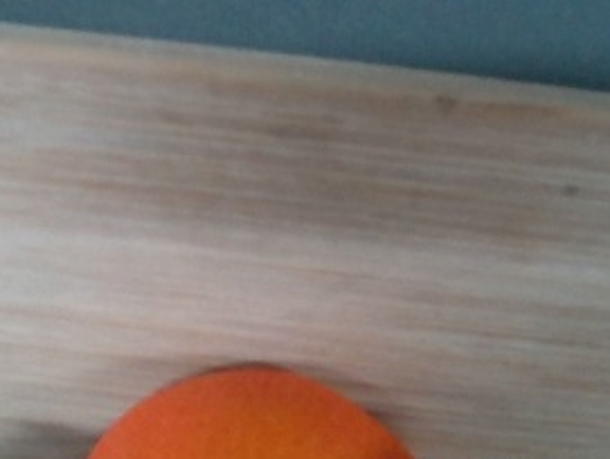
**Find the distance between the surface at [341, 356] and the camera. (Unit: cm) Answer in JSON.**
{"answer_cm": 16.4}

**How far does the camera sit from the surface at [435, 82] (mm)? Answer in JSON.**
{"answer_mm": 150}

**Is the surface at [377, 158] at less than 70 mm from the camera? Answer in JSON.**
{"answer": false}

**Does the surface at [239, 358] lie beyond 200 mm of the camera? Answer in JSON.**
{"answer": false}

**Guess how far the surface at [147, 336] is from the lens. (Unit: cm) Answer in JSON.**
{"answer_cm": 16.4}

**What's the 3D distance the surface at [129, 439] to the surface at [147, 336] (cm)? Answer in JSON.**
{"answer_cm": 2.2}

